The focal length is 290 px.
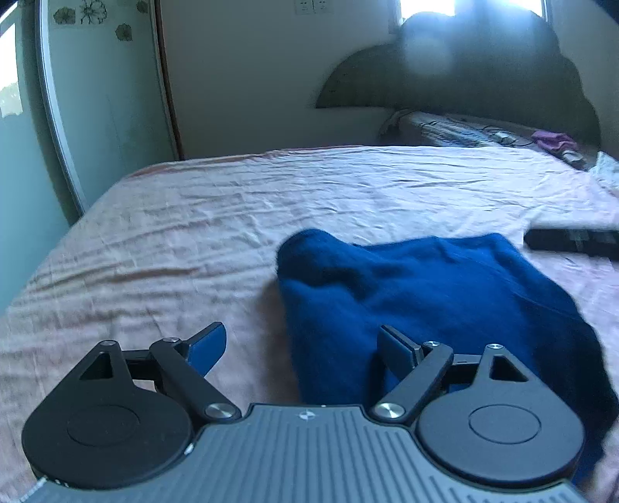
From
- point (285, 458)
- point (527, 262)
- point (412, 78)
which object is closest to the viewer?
point (285, 458)

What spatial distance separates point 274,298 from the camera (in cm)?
25.1

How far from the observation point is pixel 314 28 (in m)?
1.03

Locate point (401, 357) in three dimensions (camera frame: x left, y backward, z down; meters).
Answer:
(-0.043, -0.116, 0.044)

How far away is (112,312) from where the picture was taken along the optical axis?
0.785 ft

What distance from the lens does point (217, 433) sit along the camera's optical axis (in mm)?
50

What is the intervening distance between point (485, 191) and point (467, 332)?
360 mm

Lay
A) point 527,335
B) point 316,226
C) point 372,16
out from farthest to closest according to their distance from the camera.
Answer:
point 372,16 > point 316,226 > point 527,335

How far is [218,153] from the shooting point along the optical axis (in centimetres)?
142.7

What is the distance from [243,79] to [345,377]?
143.6 centimetres

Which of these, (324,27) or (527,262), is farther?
(324,27)

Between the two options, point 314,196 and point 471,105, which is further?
point 471,105

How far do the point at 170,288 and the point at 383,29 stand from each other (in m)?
1.45

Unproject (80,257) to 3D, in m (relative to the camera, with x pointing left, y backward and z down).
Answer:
(0.324, -0.324, -0.002)

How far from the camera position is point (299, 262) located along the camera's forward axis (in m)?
0.23

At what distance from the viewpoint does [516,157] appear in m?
0.57

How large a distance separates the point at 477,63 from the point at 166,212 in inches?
62.78

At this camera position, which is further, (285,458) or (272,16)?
(272,16)

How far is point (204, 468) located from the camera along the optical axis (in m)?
0.04

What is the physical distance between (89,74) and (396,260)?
109.9cm

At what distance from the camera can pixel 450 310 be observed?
7.03 inches

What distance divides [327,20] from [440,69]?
0.61 metres

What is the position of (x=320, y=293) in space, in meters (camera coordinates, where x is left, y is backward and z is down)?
(-0.011, -0.200, 0.025)
